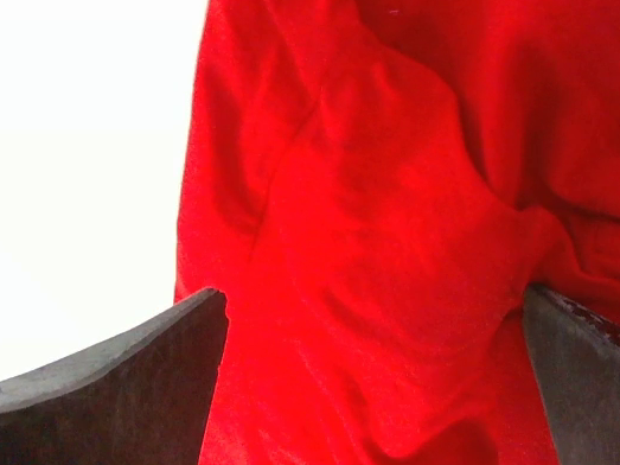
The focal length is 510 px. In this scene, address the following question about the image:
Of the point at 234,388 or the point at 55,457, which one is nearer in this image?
the point at 55,457

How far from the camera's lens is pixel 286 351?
0.19 m

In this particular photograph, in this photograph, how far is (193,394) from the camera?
123mm

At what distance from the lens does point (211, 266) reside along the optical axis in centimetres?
19.2

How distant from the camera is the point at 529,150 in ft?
0.41

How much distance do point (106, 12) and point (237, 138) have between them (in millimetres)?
88

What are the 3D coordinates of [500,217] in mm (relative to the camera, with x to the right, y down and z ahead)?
(50, -4, 128)

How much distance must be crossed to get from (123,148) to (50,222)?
9.3cm

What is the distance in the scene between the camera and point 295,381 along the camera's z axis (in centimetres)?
18.8

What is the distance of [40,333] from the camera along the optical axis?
362 mm

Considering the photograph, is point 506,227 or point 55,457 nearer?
point 55,457

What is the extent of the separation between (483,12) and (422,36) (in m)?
0.02

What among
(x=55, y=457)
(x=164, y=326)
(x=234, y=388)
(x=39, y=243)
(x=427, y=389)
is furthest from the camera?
(x=39, y=243)

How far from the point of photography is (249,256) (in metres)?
0.18

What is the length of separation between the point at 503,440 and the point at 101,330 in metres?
0.24

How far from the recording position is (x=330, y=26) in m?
0.14

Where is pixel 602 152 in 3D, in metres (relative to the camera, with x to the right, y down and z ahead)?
(0.071, -0.020, 0.116)

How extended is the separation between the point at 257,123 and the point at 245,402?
0.11 m

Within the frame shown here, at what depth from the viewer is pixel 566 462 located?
0.358ft

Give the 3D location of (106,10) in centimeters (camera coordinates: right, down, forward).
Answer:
(-7.9, -8.7, 21.1)

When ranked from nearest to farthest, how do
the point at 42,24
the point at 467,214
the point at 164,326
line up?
the point at 164,326 < the point at 467,214 < the point at 42,24

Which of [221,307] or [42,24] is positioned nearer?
[221,307]

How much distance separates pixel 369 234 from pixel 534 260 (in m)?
0.05
